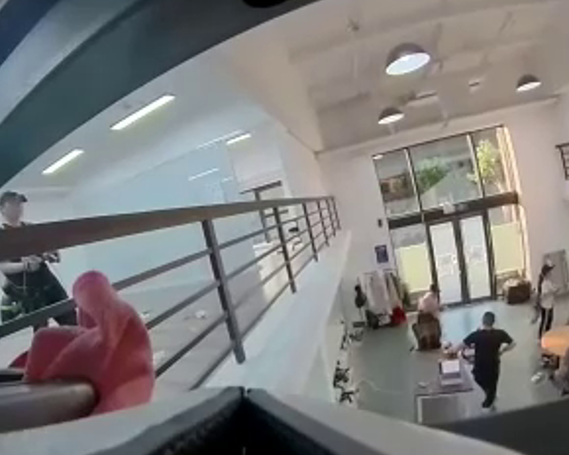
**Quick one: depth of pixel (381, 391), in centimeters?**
Looks like 448 centimeters.

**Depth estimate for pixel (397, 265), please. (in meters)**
Pixel (397, 265) sits about 7.00 meters away.

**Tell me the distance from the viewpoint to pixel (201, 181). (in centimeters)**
About 470 centimeters from the camera.

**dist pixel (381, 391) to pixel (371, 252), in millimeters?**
It comes to 3306 millimeters.

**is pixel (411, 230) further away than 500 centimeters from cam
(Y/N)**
Y

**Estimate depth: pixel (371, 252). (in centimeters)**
The depth is 697 centimeters.

